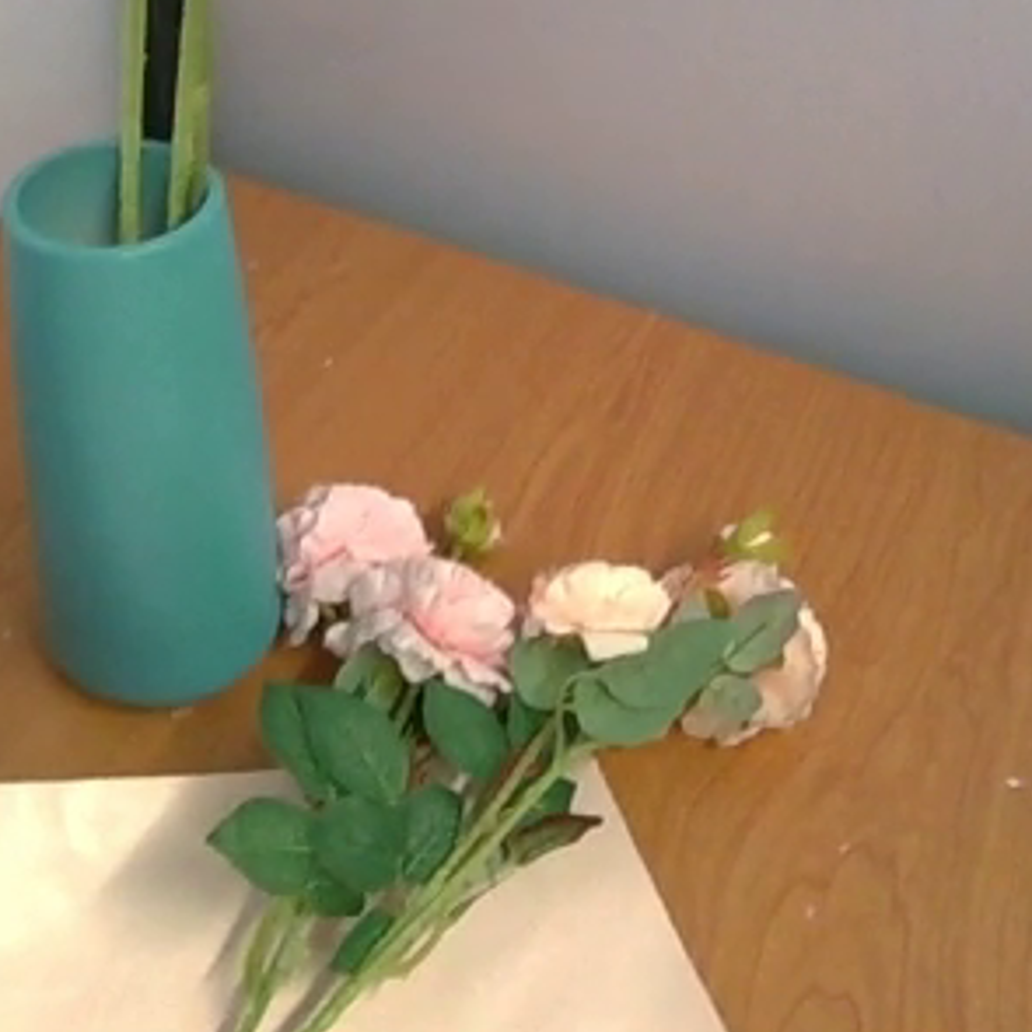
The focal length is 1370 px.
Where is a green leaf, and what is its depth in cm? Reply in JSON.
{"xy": [267, 834], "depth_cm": 43.3}
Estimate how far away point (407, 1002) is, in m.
0.455
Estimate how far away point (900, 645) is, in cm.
59.5
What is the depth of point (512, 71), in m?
0.802
